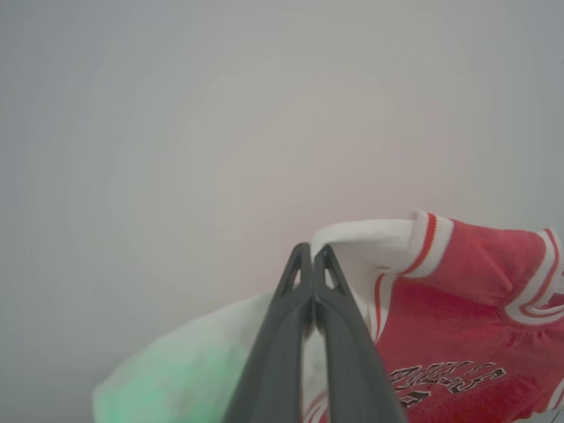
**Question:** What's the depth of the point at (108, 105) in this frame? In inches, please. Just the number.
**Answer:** 9.2

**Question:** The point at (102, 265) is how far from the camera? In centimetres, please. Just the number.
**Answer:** 23.5

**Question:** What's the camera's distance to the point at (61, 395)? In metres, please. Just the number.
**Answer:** 0.245

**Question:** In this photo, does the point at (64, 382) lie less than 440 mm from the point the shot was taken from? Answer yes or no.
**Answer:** Yes.

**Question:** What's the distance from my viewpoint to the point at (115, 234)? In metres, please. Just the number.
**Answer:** 0.236

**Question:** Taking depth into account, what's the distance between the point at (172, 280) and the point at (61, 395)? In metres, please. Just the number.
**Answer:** 0.126

